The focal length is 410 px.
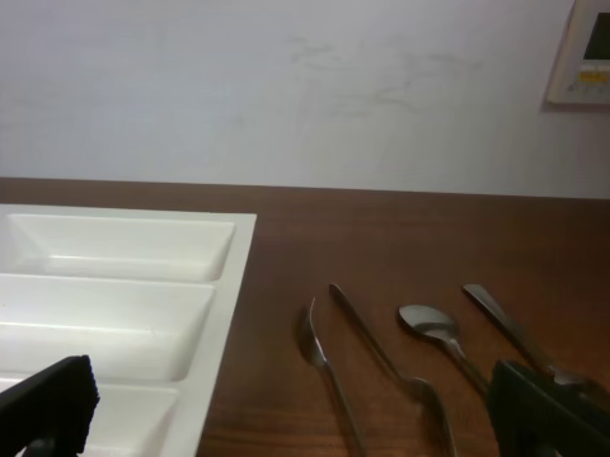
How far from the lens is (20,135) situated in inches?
23.09

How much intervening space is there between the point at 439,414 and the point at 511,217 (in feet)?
1.229

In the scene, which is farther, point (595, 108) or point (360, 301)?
point (595, 108)

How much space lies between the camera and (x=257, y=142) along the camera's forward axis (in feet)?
1.962

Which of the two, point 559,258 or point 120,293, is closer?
point 120,293

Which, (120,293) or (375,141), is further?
(375,141)

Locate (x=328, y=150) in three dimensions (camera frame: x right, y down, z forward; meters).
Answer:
(0.034, -0.114, 0.605)

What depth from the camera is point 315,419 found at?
11.03 inches

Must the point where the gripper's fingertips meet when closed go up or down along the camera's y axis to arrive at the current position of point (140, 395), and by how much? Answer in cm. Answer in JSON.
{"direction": "down", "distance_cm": 6.2}

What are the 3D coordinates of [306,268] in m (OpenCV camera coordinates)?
(0.002, 0.042, 0.439)

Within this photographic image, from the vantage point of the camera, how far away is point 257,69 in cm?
55.0

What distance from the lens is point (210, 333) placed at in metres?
0.276

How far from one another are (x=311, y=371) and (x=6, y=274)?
26.2 cm

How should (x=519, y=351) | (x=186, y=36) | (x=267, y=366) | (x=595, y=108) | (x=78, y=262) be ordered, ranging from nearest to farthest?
(x=267, y=366), (x=519, y=351), (x=78, y=262), (x=186, y=36), (x=595, y=108)

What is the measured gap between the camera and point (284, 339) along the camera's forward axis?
0.345 meters

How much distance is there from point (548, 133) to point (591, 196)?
0.133m

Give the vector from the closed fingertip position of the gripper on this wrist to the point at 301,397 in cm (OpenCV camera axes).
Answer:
(0.2, 8.7, 20.0)

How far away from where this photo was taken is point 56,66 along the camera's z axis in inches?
21.42

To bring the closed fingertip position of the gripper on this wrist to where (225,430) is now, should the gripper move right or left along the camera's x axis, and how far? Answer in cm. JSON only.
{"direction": "left", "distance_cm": 4.8}

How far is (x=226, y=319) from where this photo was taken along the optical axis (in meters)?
0.289

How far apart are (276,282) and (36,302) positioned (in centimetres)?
21.3

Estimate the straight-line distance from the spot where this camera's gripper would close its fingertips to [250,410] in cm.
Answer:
21.1

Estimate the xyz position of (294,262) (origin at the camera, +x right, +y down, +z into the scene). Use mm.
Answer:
(-12, 37, 450)

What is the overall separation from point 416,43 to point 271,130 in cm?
22.2

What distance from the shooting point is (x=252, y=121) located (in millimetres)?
583

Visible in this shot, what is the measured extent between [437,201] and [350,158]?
0.471ft

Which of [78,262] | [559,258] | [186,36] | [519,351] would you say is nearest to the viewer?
[519,351]
